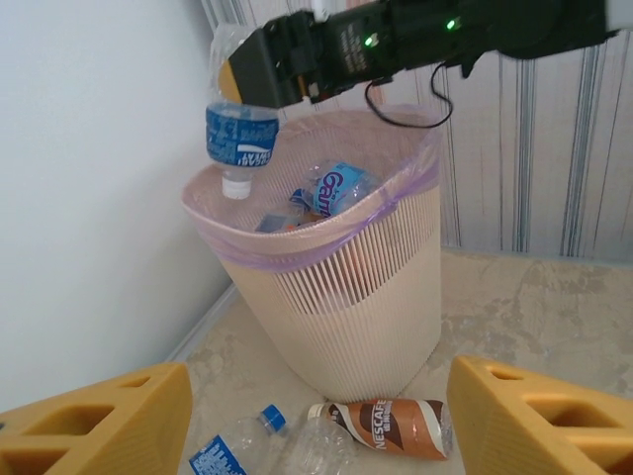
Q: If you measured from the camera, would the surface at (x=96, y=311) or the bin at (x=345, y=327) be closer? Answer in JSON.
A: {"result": "bin at (x=345, y=327)"}
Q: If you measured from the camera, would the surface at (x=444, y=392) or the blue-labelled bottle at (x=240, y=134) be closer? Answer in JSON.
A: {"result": "blue-labelled bottle at (x=240, y=134)"}
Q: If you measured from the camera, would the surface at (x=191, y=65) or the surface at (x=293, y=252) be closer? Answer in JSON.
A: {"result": "surface at (x=293, y=252)"}
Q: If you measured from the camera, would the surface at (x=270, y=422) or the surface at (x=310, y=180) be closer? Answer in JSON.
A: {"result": "surface at (x=270, y=422)"}
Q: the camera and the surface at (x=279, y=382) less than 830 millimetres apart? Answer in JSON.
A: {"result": true}
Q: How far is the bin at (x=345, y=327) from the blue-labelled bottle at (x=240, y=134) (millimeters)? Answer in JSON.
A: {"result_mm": 209}
